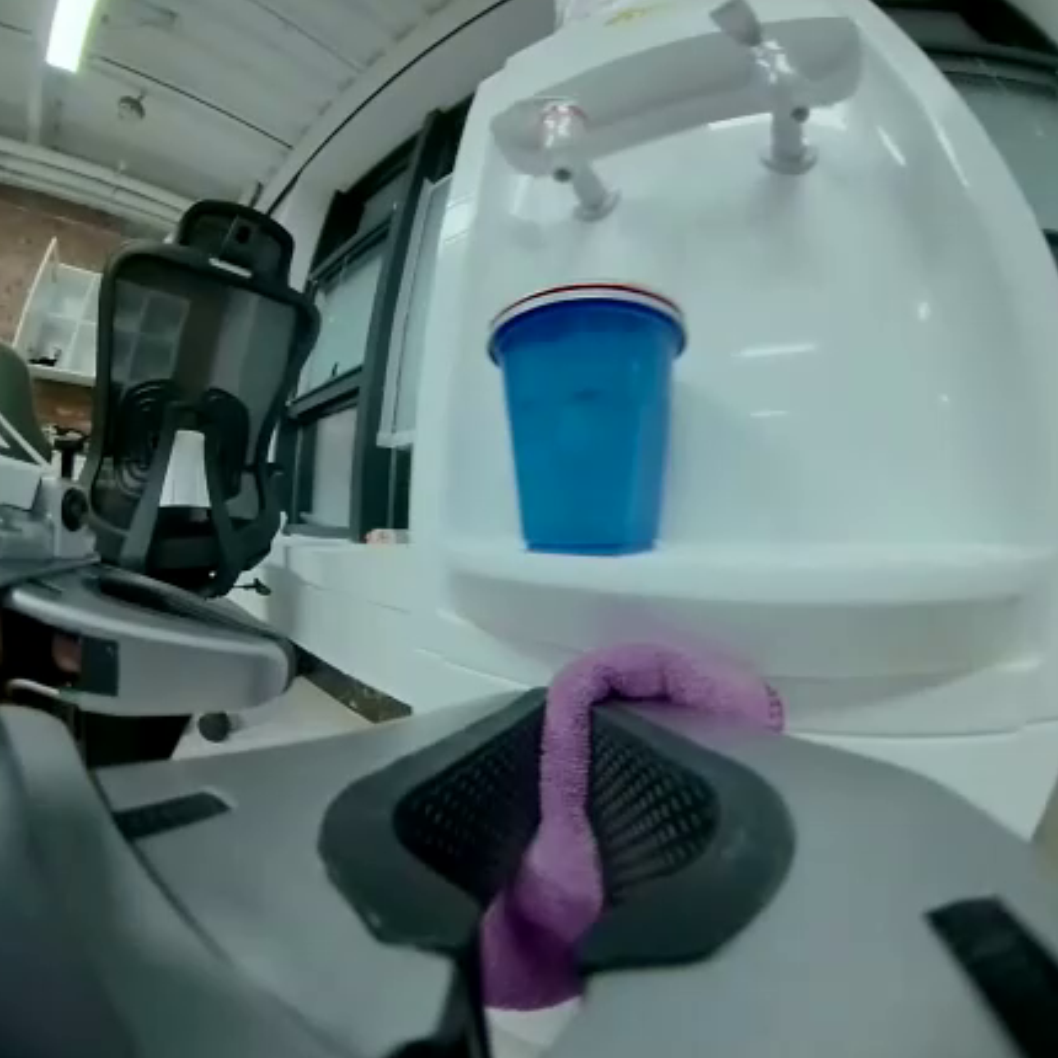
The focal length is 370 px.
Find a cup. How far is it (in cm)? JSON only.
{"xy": [586, 429], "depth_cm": 10.6}
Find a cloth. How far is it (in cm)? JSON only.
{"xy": [576, 823], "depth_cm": 9.0}
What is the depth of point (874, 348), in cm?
11.3
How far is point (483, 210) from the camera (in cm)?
18.9
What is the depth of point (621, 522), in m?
0.11
